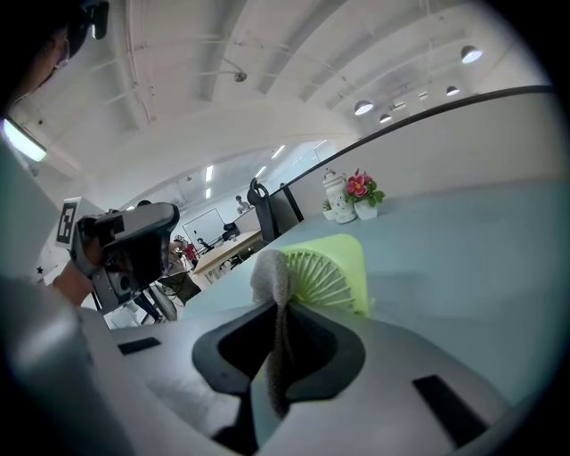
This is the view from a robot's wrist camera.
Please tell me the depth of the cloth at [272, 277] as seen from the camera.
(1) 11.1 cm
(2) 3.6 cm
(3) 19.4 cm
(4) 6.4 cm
1
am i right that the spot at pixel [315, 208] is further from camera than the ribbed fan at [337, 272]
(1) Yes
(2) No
1
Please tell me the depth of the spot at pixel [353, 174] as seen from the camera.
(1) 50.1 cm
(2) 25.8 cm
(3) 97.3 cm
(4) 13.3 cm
1
